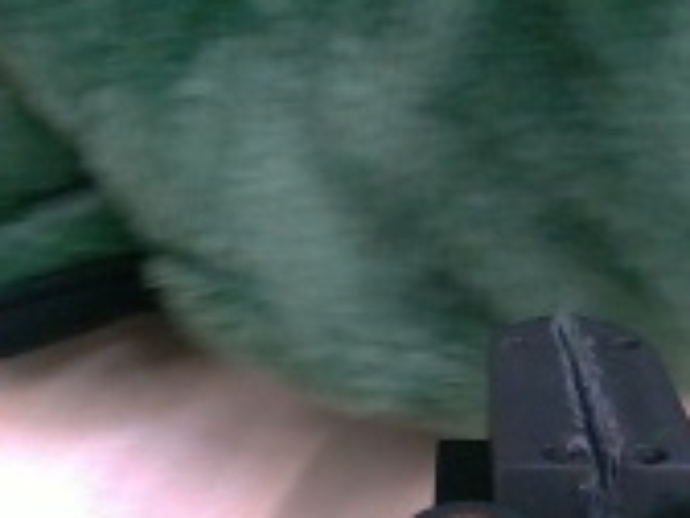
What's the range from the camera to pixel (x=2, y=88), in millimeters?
139 mm

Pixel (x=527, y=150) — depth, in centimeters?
12.6 cm

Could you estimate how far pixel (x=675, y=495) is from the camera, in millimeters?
73 mm

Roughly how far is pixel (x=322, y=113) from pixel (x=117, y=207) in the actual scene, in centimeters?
3.3 cm

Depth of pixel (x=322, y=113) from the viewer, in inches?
5.2 in

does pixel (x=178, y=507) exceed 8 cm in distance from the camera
yep

